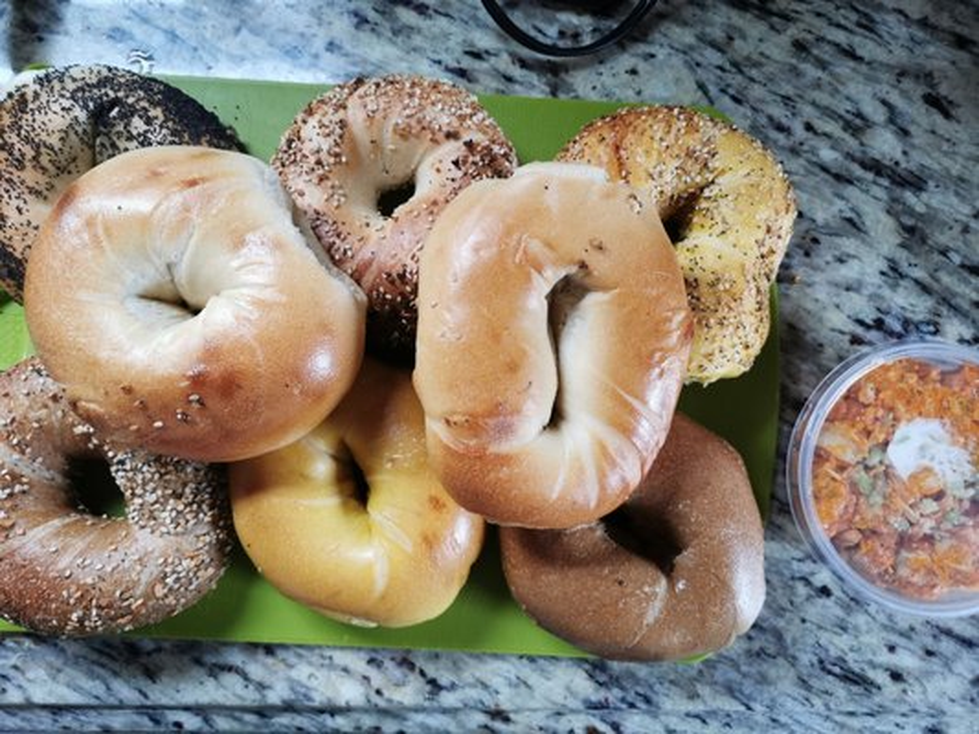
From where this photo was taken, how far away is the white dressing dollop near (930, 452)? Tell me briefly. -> The estimated depth of the white dressing dollop near (930, 452) from the camera is 0.646 meters.
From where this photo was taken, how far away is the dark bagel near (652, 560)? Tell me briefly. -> The estimated depth of the dark bagel near (652, 560) from the camera is 0.641 meters.
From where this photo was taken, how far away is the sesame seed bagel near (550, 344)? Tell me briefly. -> The estimated depth of the sesame seed bagel near (550, 344) from the camera is 0.569 meters.
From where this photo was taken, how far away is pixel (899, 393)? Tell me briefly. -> The estimated depth of pixel (899, 393) from the camera is 0.651 meters.
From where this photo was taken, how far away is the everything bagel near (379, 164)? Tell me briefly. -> The estimated depth of the everything bagel near (379, 164) from the camera is 0.630 meters.
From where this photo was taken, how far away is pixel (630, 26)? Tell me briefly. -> The estimated depth of pixel (630, 26) from the camera is 0.674 meters.
